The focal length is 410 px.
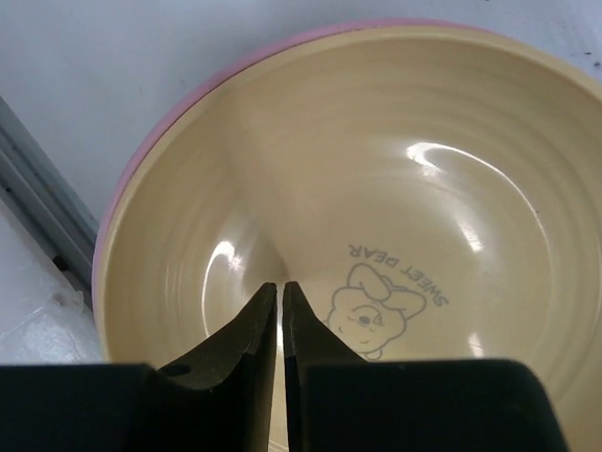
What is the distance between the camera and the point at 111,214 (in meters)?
0.127

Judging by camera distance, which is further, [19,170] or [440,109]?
[19,170]

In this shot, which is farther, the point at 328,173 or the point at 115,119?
the point at 115,119

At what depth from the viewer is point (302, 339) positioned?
90mm

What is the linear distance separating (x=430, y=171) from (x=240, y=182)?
67mm

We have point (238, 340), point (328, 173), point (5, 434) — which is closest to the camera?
point (5, 434)

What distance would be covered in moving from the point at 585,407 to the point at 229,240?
6.02 inches

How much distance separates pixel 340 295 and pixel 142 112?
0.113 m

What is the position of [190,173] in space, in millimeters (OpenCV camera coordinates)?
(-36, -17, 133)

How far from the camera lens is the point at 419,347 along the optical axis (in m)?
0.165

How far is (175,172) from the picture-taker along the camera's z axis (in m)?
0.131

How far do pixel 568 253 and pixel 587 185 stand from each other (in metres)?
0.027

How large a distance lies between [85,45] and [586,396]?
0.245 m

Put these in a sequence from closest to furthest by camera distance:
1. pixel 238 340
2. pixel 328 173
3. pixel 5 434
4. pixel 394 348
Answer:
pixel 5 434, pixel 238 340, pixel 328 173, pixel 394 348

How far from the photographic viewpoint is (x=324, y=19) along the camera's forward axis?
16.1 cm

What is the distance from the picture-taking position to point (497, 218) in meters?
0.151

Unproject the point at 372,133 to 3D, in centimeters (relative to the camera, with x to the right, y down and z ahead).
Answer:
(2.4, -3.1, 14.0)

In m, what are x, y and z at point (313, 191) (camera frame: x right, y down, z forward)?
(0.004, -0.012, 0.147)

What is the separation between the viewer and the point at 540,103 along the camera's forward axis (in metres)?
0.130

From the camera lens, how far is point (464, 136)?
0.141 meters

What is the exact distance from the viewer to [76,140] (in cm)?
17.9

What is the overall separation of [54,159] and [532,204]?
0.647ft

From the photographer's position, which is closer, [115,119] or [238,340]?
[238,340]
